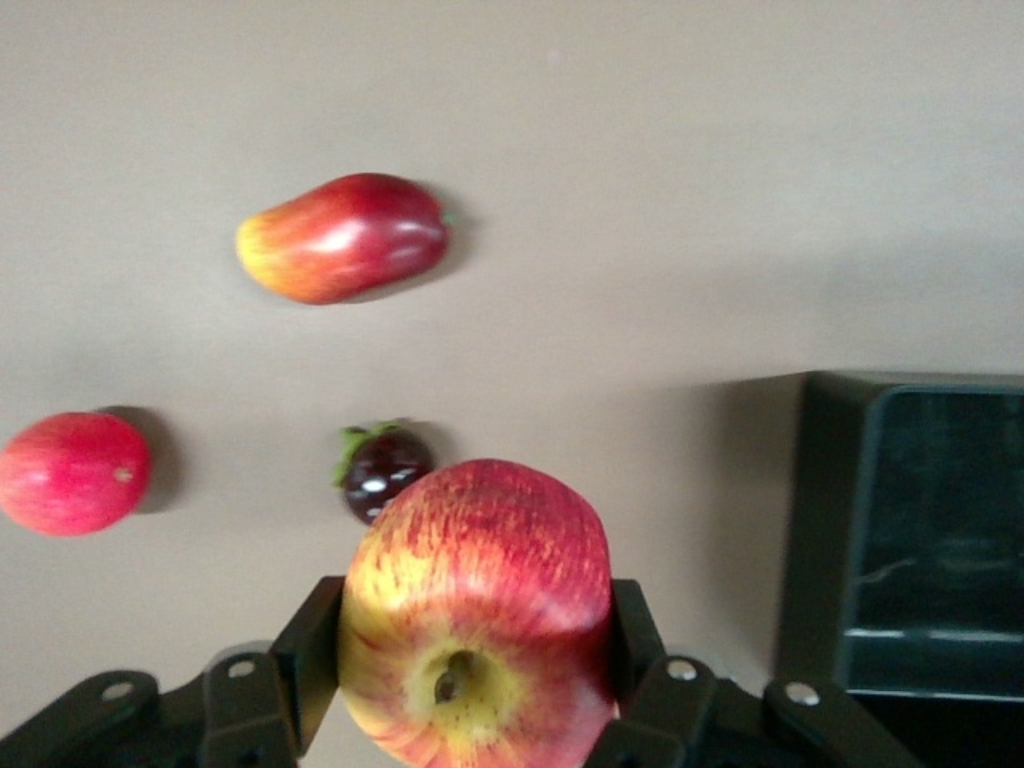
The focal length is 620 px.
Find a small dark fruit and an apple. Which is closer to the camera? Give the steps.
Small dark fruit: pixel (386, 456), depth ≈ 36.1 cm
Apple: pixel (474, 623), depth ≈ 13.0 cm
Compare the depths: 13.0 < 36.1
Closer to the camera: apple
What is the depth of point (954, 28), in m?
0.34
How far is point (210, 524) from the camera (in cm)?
42.6
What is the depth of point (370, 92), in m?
0.37
